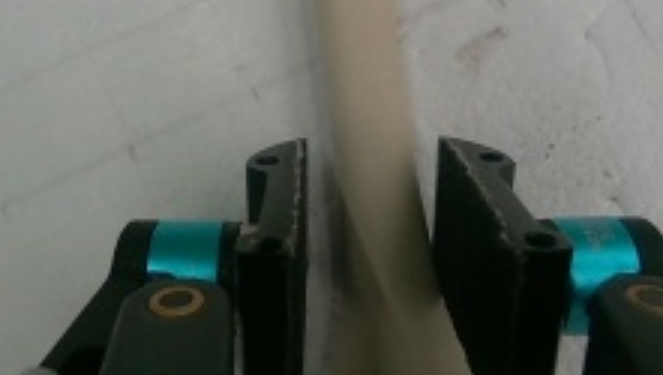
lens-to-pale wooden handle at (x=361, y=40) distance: 11.1 cm
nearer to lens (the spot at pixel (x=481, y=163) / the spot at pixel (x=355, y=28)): The spot at pixel (x=481, y=163)
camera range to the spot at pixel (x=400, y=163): 9.7 cm
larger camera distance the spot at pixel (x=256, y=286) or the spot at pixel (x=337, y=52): The spot at pixel (x=337, y=52)
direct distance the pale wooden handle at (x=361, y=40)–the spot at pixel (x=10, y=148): 6.3 cm
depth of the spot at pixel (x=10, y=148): 11.0 cm
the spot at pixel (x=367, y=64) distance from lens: 10.7 cm
